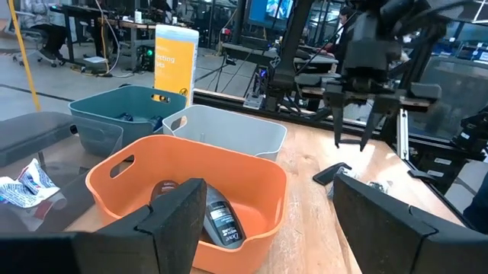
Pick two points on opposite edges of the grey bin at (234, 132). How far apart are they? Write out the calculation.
Actual span: about 20.6 cm
Edges: (169, 115), (282, 143)
Span in pixels = sqrt((282 - 169)^2 + (143 - 115)^2) = 116 px
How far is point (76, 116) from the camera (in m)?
0.380
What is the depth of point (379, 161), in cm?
59.5
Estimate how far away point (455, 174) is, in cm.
73.9
